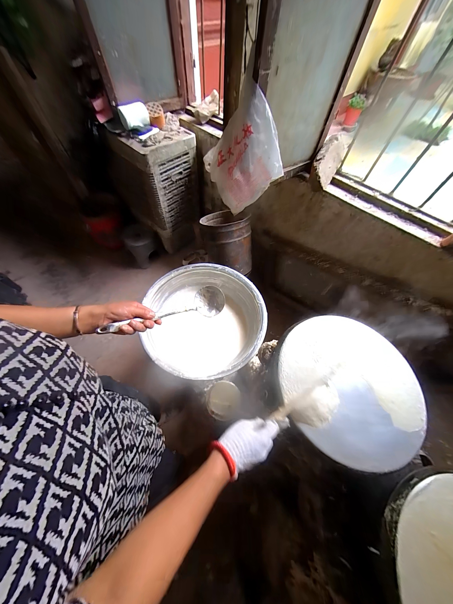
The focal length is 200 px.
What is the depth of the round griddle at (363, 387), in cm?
50.4
